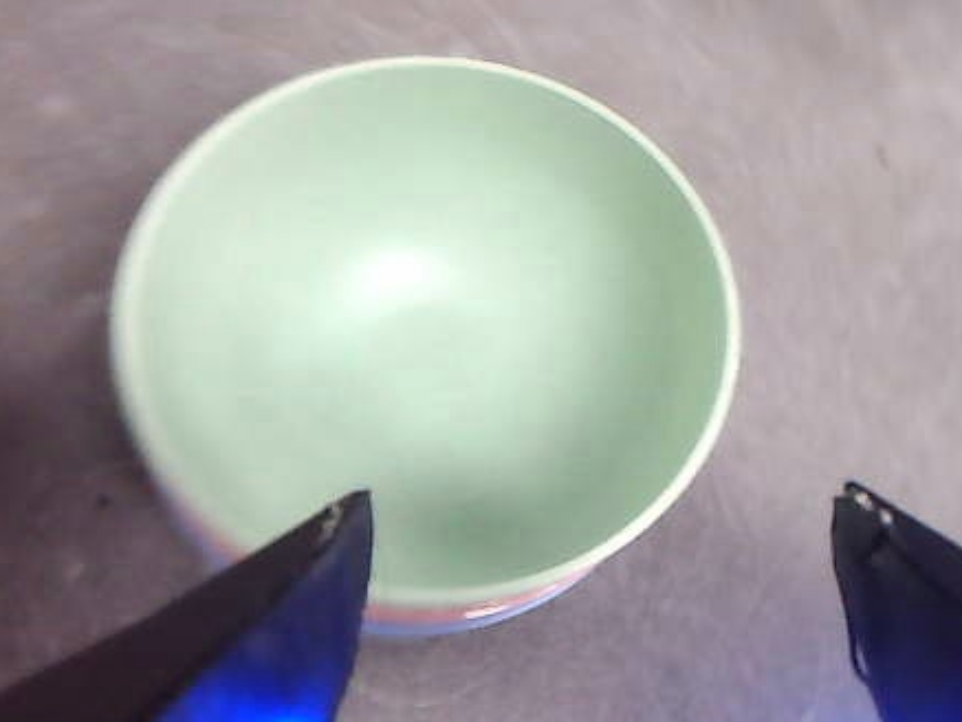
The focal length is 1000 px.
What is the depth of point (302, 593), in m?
0.090
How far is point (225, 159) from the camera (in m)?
0.268
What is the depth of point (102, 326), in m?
0.347
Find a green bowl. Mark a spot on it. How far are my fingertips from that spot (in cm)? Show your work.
Where the fingertips would meet: pixel (606, 520), depth ≈ 13.3 cm
Green bowl: pixel (425, 318), depth ≈ 34.4 cm
Ahead = object depth - fingertip depth = 34.4 - 13.3 = 21.1 cm
Right of the fingertips ≈ -6.2 cm
Down from the fingertips ≈ -2.7 cm
Straight-line distance = sqrt(ahead^2 + right^2 + down^2) = sqrt(21.1^2 + (-6.2)^2 + (-2.7)^2) = 22.2 cm
